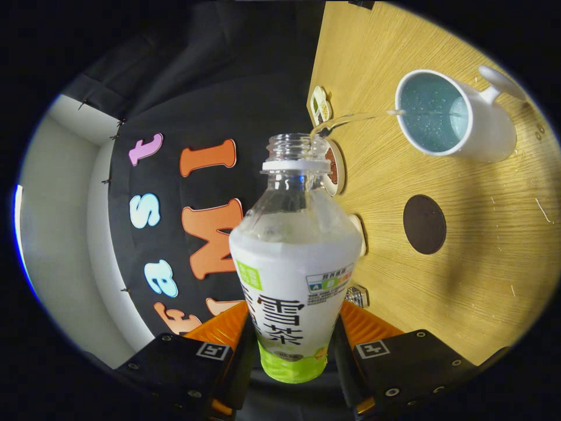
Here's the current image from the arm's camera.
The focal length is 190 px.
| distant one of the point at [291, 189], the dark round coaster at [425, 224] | the dark round coaster at [425, 224] |
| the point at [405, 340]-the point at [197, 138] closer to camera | the point at [405, 340] |
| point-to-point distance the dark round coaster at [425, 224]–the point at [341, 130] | 0.407 meters |
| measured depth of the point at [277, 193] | 0.084 meters |
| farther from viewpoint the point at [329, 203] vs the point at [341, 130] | the point at [341, 130] |
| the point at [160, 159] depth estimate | 0.904 meters |
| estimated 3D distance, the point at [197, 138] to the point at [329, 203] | 1.029 meters |
